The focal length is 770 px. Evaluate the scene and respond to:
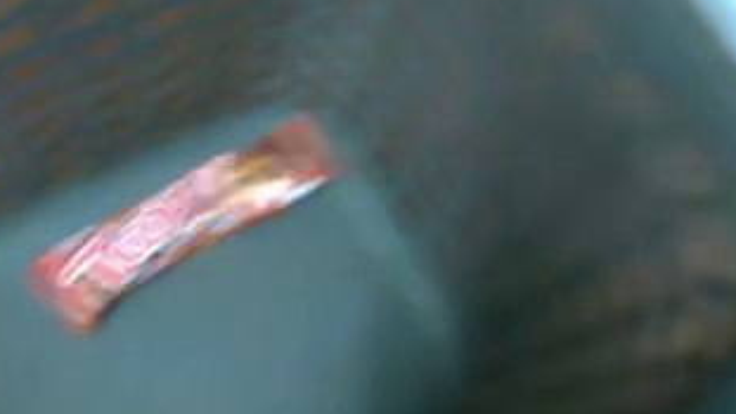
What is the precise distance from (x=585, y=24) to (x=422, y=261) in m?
0.200

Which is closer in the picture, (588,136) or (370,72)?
(588,136)

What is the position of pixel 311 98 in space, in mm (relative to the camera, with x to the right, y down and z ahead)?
(-34, -66, 486)

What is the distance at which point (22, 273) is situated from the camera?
425 millimetres

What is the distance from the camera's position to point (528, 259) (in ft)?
1.279

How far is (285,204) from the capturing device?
463 mm

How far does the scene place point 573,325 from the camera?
0.364m

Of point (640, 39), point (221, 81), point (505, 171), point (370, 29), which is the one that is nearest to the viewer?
point (640, 39)

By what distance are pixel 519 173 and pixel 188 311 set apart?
0.657 ft

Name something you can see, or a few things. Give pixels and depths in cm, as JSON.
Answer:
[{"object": "red snack bar", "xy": [178, 223], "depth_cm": 43.3}]

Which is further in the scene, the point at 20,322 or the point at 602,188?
the point at 20,322

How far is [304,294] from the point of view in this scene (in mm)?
453

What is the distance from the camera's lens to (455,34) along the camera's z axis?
36.8 centimetres

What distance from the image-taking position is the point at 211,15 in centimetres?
38.8

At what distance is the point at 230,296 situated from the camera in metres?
0.444

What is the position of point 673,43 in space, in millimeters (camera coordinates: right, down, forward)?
(111, -59, 283)

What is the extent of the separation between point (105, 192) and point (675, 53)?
1.026ft

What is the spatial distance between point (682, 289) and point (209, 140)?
0.946ft
